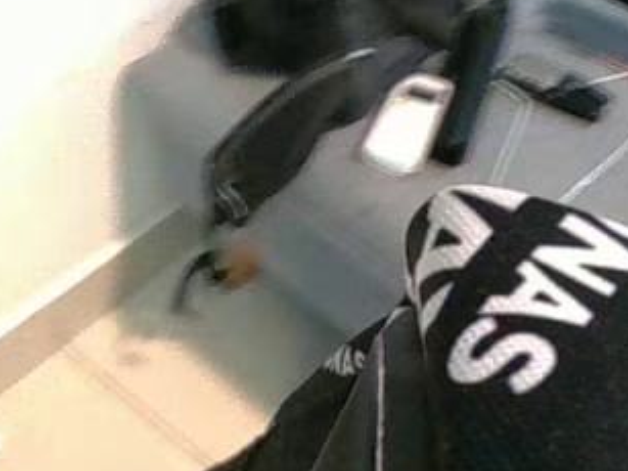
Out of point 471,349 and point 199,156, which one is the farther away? point 199,156
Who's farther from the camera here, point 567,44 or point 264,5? point 567,44
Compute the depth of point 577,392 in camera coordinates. approx. 72mm
